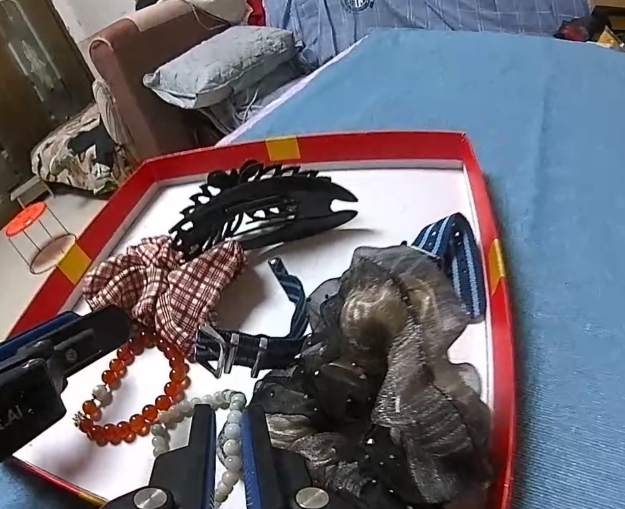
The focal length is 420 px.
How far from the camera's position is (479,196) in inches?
8.64

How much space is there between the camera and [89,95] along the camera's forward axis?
3153 millimetres

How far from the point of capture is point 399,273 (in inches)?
4.61

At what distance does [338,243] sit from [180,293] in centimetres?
9.1

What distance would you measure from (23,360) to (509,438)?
16.0 centimetres

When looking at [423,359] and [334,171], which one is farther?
[334,171]

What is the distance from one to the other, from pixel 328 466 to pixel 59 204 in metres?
3.055

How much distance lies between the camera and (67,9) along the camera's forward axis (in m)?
2.680

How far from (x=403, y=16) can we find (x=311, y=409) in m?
1.696

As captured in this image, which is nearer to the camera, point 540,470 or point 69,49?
point 540,470

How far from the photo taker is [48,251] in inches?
81.01

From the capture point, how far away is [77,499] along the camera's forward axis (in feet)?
0.451

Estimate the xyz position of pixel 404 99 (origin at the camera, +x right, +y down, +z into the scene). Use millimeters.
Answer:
(95, -151, 380)

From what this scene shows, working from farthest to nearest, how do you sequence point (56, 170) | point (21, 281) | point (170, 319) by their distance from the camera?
1. point (56, 170)
2. point (21, 281)
3. point (170, 319)

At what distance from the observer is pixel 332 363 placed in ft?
0.413

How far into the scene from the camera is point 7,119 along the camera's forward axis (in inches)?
100.65

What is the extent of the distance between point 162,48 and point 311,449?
1834 mm

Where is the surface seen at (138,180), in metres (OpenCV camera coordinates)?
(-0.143, -0.065, 0.322)

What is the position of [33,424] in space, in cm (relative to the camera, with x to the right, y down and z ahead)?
(-7.8, 4.8, 9.0)

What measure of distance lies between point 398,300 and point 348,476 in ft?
0.168

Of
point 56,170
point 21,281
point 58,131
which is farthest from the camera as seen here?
point 58,131

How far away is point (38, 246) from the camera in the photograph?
2.149 m

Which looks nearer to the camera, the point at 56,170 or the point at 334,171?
the point at 334,171
